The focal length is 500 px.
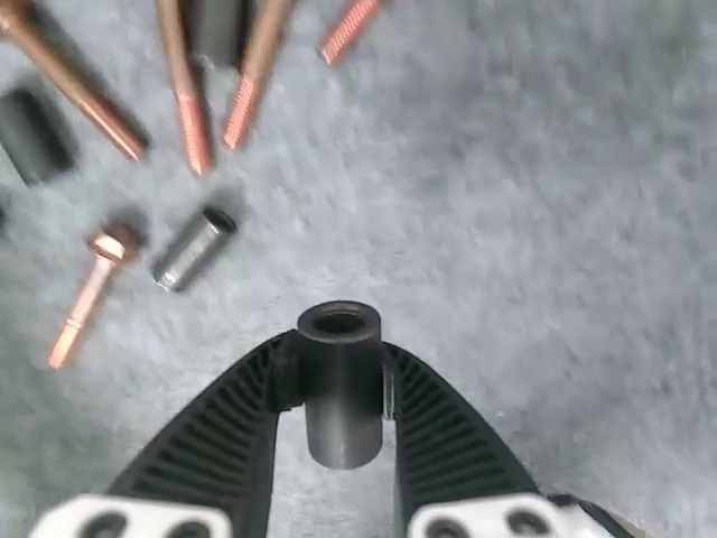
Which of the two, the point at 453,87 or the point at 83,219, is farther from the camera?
the point at 83,219

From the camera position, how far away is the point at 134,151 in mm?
194

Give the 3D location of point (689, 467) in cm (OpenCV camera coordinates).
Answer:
(13.8, 8.5, 21.7)

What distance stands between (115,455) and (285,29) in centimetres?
20.5

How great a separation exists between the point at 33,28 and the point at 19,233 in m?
0.083

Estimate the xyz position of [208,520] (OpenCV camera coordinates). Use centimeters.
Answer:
(-2.3, 3.6, 7.2)

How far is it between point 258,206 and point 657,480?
206mm

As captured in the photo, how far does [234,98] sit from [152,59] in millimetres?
34

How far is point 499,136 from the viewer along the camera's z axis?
18.8cm

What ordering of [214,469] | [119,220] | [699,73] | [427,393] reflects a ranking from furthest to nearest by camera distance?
[119,220]
[699,73]
[427,393]
[214,469]

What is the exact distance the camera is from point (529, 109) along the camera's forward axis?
184 millimetres

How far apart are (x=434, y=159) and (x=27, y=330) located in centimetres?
19.4

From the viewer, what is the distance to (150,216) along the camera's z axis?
0.208 metres

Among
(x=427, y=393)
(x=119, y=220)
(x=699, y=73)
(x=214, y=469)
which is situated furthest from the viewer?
(x=119, y=220)

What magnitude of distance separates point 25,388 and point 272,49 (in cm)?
19.1

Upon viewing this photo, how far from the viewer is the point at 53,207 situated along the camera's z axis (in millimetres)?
210

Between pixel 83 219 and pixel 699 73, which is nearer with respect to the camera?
pixel 699 73

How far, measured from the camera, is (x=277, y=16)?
174 millimetres

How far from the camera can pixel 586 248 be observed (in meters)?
0.196

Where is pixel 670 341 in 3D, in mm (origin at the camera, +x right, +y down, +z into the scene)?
(121, 29, 203)

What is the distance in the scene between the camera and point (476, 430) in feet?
0.313

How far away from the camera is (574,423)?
0.216 m

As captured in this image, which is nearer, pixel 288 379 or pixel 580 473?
pixel 288 379
